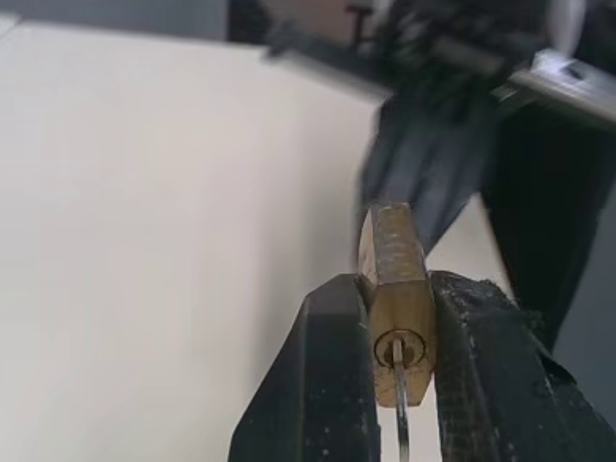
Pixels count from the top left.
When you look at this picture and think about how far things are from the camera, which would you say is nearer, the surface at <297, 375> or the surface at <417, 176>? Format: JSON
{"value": "surface at <297, 375>"}
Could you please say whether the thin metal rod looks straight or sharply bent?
It looks straight.
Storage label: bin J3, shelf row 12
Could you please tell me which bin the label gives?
Bin J3
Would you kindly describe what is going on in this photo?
Two dark gripper fingers are holding a golden-brown block with a thin metal rod coming out of its near end. Behind it are a plain pale surface and some blurry dark equipment.
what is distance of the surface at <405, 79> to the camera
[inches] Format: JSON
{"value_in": 7.4}
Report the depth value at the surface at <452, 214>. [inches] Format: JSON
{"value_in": 7.0}
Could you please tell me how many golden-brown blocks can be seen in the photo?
There is one golden-brown block.
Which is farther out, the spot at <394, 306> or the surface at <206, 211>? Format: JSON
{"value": "surface at <206, 211>"}
